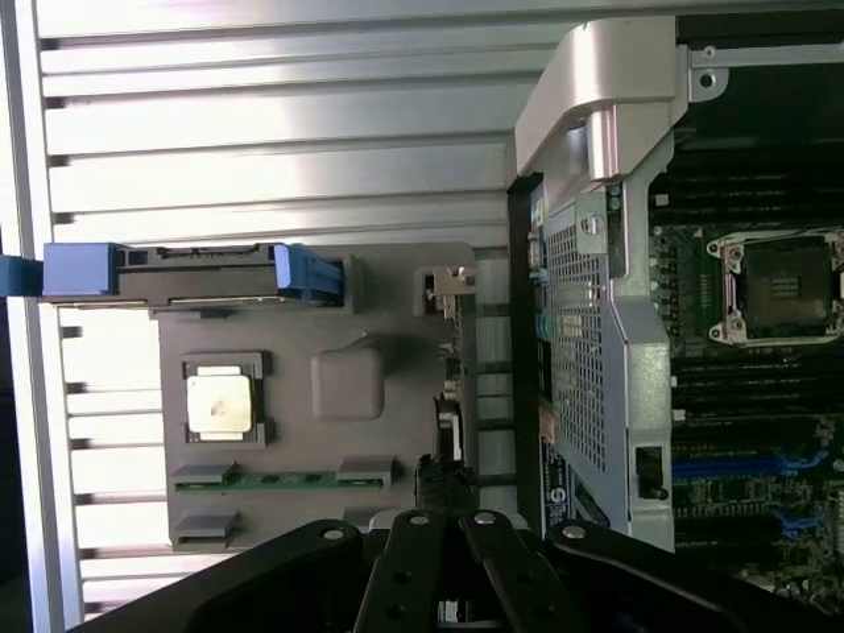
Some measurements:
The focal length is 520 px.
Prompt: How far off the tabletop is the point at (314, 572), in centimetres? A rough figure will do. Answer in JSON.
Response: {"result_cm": 27}

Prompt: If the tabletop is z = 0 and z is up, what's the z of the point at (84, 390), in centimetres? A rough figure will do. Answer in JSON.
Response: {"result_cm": 0}

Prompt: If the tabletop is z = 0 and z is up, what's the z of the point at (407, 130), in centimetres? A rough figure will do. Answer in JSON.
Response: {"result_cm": 0}

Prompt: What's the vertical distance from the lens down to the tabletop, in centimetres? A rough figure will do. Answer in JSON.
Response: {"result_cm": 36}

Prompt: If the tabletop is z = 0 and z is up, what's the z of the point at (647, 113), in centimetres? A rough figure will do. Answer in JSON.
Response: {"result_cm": 16}

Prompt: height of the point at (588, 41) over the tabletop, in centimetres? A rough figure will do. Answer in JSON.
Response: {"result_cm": 16}

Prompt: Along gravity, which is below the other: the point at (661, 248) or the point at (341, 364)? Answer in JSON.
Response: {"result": "point at (661, 248)"}

